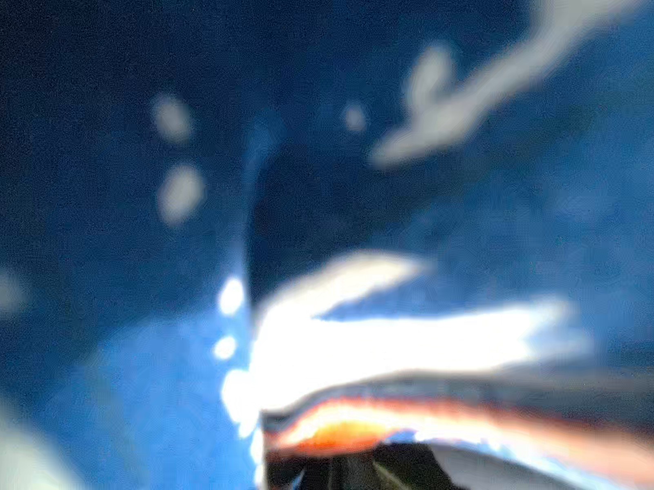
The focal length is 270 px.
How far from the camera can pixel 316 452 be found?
0.070m

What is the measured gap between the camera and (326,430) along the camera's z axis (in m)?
0.077

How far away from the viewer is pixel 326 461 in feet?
0.216

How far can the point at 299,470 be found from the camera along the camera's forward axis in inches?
3.21

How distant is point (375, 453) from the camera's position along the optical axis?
0.084 metres
